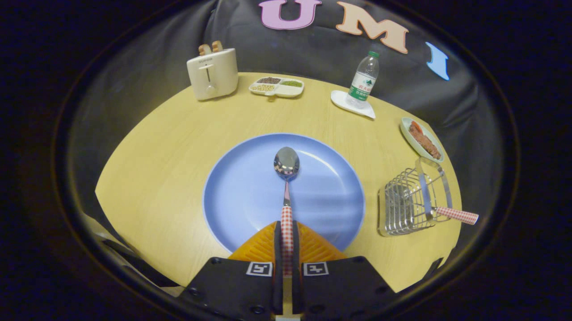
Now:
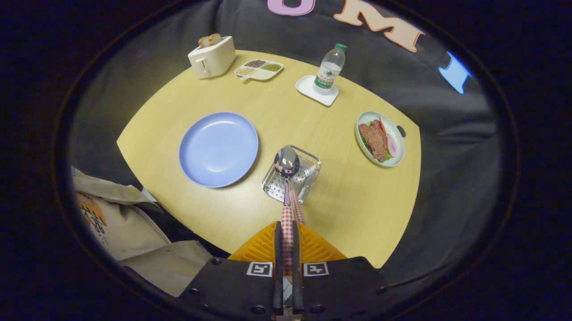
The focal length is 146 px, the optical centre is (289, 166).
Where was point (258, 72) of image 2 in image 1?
[280, 88]
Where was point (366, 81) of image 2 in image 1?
[376, 92]
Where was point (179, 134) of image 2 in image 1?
[188, 178]
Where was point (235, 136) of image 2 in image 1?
[306, 168]
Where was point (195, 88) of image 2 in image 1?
[196, 112]
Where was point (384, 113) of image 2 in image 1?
[411, 118]
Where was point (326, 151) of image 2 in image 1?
[404, 165]
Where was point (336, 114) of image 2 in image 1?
[384, 126]
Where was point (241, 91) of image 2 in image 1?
[270, 110]
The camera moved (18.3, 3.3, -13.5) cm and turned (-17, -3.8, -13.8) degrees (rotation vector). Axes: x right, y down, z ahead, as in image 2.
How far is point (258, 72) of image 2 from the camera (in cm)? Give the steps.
Match in image 1: (280, 88)
Lens distortion: too large to triangulate
Depth by eye ≈ 41.3 cm
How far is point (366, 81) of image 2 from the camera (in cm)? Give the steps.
Match in image 1: (376, 92)
Lens distortion: too large to triangulate
Depth by eye ≈ 48.5 cm
